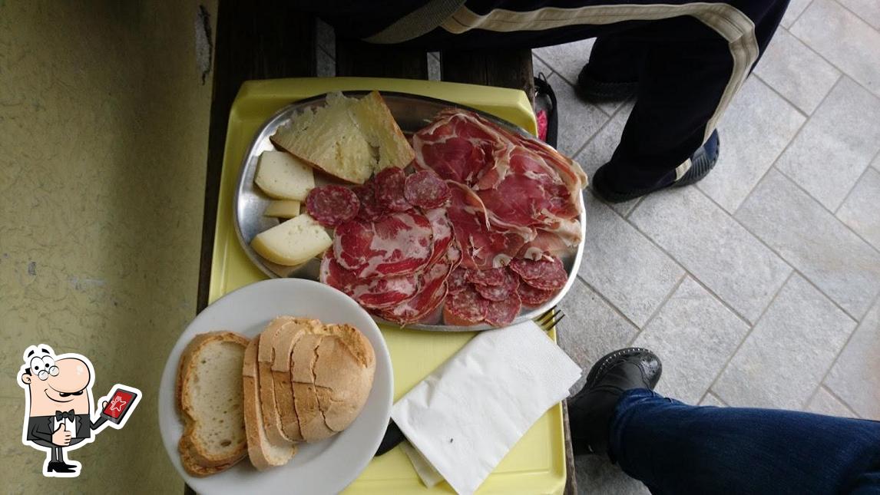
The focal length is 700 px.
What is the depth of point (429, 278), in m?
0.640
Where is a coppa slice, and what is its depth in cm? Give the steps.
Location: (385, 245)
Edge pixels: (332, 252), (432, 239)
Apparent size = √((432 − 332)² + (252 − 239)²) = 101 px
Actual size ≈ 9.2 cm
Distance from the camera = focal length × actual size ÷ apparent size = 700 × 9.2 ÷ 101 = 63.8 cm
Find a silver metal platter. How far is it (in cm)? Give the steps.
Location: (408, 123)
Edge pixels: (242, 170), (583, 234)
Apparent size = √((583 − 242)² + (234 − 170)²) = 347 px
Actual size ≈ 32.6 cm
Distance from the camera = focal length × actual size ÷ apparent size = 700 × 32.6 ÷ 347 = 65.8 cm
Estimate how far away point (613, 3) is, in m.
0.603
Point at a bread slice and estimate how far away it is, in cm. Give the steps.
Location: (211, 402)
Edge pixels: (210, 472), (215, 331)
Apparent size = √((215 − 210)² + (472 − 331)²) = 141 px
Actual size ≈ 10.8 cm
Distance from the camera = focal length × actual size ÷ apparent size = 700 × 10.8 ÷ 141 = 53.6 cm
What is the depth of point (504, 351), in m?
0.633
